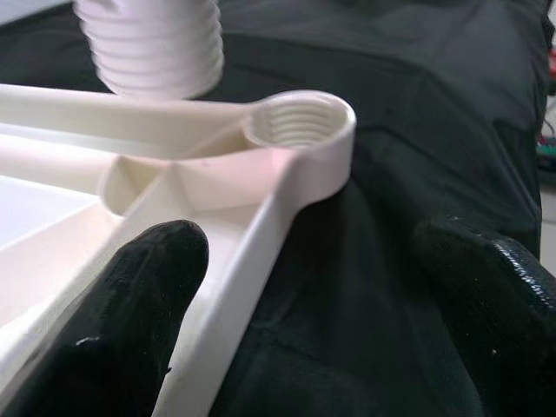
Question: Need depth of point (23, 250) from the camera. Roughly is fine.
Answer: Approximately 17 centimetres.

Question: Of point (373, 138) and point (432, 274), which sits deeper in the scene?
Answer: Point (373, 138).

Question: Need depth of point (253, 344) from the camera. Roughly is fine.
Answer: Approximately 15 centimetres.

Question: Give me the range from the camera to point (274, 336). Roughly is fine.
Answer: Approximately 15 centimetres.

